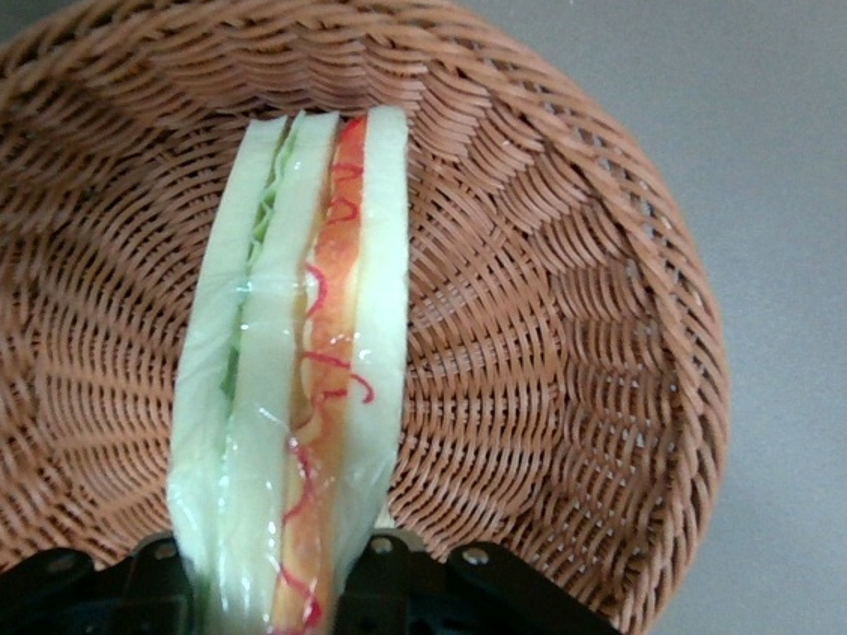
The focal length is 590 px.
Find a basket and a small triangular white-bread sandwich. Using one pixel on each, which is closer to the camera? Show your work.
Basket: pixel (53, 191), depth ≈ 21.2 cm
Small triangular white-bread sandwich: pixel (291, 379), depth ≈ 12.4 cm
Comparison: 12.4 < 21.2
Closer to the camera: small triangular white-bread sandwich
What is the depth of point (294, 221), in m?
0.140
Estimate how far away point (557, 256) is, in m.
0.206
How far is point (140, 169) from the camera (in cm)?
21.6
